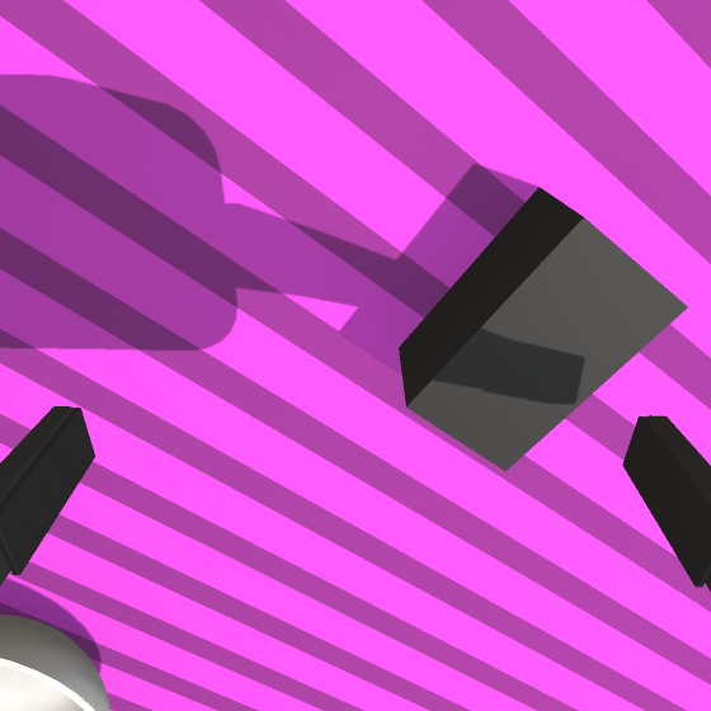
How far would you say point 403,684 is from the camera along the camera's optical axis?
0.641ft

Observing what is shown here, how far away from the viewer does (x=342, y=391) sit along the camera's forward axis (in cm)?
13.9

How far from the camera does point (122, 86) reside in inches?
4.20

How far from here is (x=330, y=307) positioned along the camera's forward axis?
0.420 feet

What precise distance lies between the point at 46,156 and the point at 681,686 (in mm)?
252

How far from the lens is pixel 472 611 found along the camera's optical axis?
0.580 feet

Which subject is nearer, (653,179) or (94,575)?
(653,179)

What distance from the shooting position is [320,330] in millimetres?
131

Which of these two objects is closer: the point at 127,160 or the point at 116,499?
the point at 127,160

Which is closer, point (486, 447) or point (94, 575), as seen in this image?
point (486, 447)

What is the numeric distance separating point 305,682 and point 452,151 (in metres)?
0.183

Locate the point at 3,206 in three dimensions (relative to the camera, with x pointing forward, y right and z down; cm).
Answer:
(11.8, -7.6, -3.2)

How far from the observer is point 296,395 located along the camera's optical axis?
0.457ft

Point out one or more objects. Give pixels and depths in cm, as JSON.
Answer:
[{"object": "block", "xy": [531, 332], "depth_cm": 10.1}, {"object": "bowl", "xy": [47, 664], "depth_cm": 15.6}]

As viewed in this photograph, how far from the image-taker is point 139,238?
12.1 centimetres

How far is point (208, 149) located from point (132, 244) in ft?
0.091

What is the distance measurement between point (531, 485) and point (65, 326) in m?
0.127

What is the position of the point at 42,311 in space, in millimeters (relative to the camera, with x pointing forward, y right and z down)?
(129, -74, -10)
